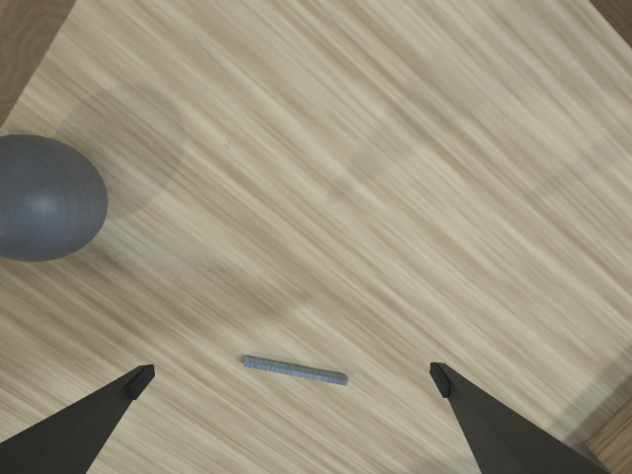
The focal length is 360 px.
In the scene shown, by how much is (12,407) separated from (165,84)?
0.717 feet

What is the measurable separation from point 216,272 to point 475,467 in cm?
20.9

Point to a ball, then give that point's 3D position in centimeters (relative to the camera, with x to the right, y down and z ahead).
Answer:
(47, 198), at (-10.6, -1.5, 14.2)

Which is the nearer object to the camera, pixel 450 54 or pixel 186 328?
pixel 450 54

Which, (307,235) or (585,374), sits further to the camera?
(585,374)

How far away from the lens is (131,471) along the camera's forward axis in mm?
235

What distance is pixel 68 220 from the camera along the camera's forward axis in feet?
0.49

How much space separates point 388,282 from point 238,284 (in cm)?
8.5

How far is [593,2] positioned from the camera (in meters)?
0.56

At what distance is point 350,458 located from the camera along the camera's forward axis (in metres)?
0.23

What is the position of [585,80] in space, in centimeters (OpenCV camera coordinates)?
(13.2, -7.7, 17.6)

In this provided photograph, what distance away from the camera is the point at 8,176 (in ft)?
0.45

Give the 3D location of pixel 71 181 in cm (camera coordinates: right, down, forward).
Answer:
(-10.2, -2.3, 14.9)

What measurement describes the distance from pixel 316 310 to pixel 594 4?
69.2 centimetres

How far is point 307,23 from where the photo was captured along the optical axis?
6.69 inches

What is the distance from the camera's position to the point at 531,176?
7.40 inches

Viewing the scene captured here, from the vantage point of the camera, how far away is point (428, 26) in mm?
170

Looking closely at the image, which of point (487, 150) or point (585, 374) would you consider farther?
point (585, 374)
